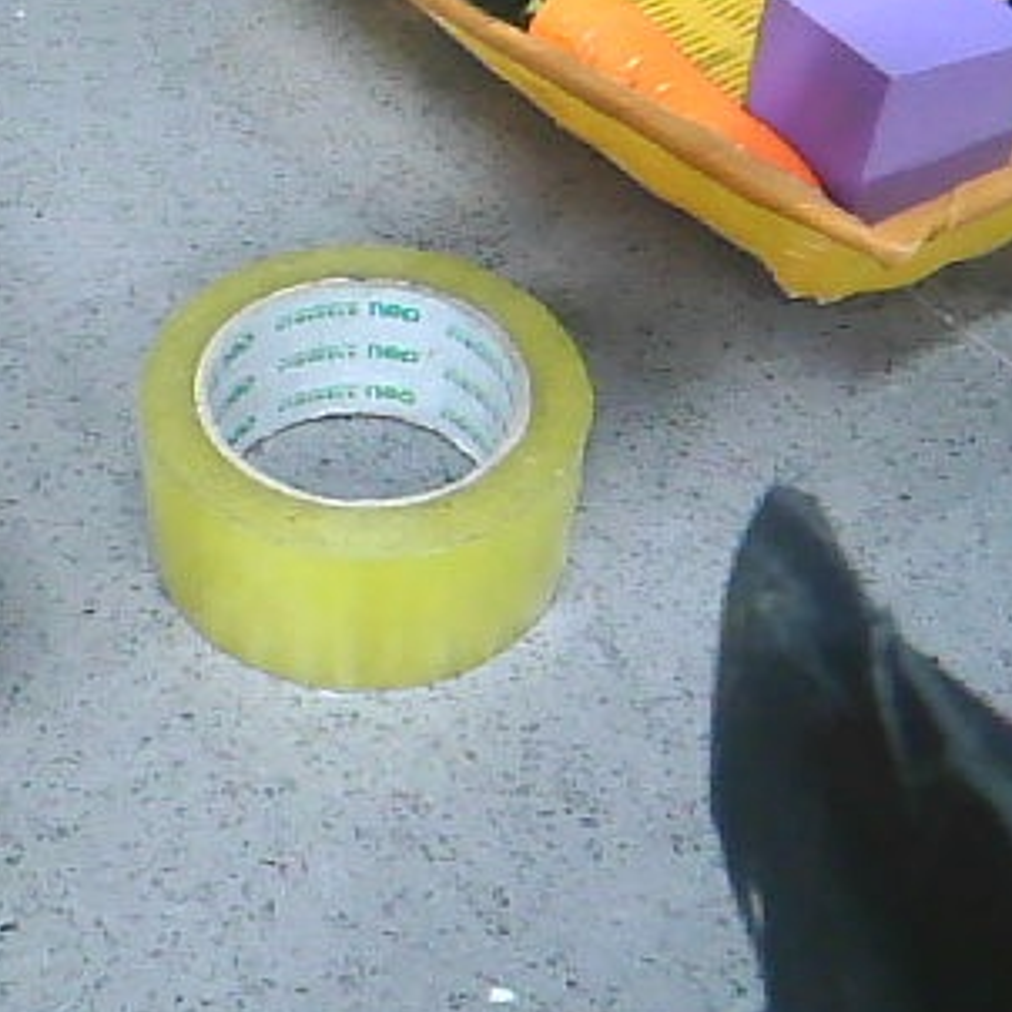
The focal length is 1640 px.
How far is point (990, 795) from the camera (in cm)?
8.0
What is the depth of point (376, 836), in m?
0.361
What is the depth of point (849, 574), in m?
0.098
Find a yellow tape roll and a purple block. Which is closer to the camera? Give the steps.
Yellow tape roll: at (323, 588), depth ≈ 36.7 cm
Purple block: at (896, 68), depth ≈ 46.7 cm
Comparison: 36.7 < 46.7
Answer: yellow tape roll
